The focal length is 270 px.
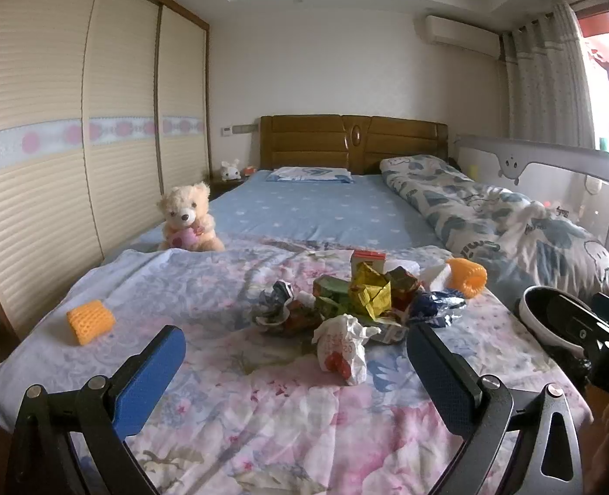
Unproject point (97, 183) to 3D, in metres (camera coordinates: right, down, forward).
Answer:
(-1.188, -0.372, 1.180)

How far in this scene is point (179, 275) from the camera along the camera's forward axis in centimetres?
49.4

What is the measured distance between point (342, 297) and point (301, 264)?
201 millimetres

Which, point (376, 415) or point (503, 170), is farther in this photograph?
point (503, 170)

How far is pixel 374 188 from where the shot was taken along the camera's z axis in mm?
1741

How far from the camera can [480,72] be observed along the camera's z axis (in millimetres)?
1772

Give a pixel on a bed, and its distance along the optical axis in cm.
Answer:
[316, 215], 113.4 cm

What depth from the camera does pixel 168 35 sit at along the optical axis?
146.0cm

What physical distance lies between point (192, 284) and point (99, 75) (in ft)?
5.129

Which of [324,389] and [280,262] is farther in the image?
[280,262]

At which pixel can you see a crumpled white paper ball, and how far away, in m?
(342, 348), 0.254 m

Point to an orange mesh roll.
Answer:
(466, 276)

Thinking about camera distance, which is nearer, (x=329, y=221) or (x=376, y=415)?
(x=376, y=415)

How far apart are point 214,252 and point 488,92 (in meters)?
2.807

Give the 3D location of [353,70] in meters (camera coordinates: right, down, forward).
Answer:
(0.459, -1.609, 2.033)

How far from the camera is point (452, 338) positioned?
1.005 ft

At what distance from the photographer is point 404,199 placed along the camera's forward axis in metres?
1.458

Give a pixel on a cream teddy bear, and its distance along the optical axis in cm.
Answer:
(188,220), 60.0 cm

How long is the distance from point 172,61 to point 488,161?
254.1cm

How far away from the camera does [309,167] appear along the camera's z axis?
2270 mm

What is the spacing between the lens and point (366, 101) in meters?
2.125
